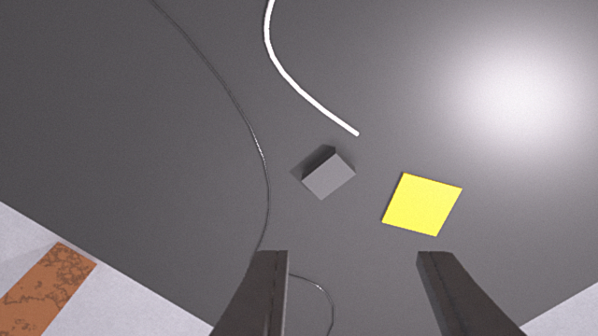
**Question:** Looking at this photo, what's the depth of the block seen at 328,174? (Unit: cm)
**Answer:** The camera is 39.3 cm from the block seen at 328,174.

**Question:** Who's closer to the camera, the tile seen at 420,203 or the spot at pixel 349,56?
**Answer:** That would be the spot at pixel 349,56.

**Question:** Compare the spot at pixel 400,204 with the spot at pixel 544,43: which one is closer to the camera?
**Answer:** The spot at pixel 544,43 is the nearer one.

**Question:** I need the depth offset of the spot at pixel 215,265 relative to the spot at pixel 406,167, please. (Unit: cm)
**Answer:** The spot at pixel 215,265 sits 8.0 cm further back.

